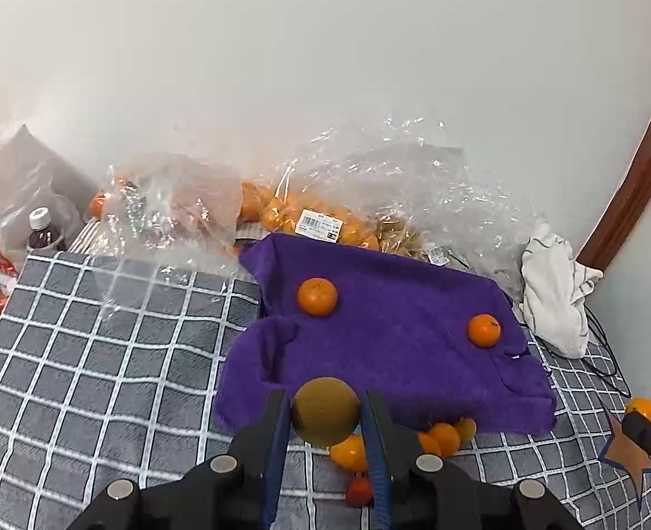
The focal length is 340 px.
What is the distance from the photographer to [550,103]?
0.46 m

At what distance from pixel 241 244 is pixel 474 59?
44.8cm

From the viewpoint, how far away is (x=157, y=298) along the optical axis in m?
0.32

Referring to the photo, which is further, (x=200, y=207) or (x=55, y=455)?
(x=200, y=207)

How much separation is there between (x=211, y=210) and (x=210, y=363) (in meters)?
0.18

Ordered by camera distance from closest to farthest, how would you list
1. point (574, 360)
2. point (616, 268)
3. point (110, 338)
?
1. point (110, 338)
2. point (574, 360)
3. point (616, 268)

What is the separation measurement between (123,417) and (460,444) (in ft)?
1.00

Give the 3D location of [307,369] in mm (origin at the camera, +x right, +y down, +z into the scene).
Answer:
(-16, 95, 305)

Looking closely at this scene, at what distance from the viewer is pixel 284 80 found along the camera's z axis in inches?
17.36

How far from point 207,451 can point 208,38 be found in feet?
1.63

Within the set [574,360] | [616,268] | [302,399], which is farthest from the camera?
[616,268]

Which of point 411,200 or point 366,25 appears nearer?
point 366,25

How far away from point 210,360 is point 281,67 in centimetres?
39.4

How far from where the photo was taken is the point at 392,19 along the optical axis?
1.294ft

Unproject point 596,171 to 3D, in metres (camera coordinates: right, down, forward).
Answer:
(0.560, -0.218, 0.535)

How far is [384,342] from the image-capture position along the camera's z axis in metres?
0.36

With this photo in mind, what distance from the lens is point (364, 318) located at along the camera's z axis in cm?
37.9

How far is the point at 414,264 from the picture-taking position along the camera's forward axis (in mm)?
438

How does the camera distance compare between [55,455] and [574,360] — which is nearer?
[55,455]

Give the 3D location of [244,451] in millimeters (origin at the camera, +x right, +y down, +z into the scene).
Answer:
(-21, 48, 79)

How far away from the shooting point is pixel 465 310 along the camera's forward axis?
0.44 m

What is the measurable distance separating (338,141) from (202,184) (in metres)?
0.20

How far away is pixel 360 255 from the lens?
424 millimetres
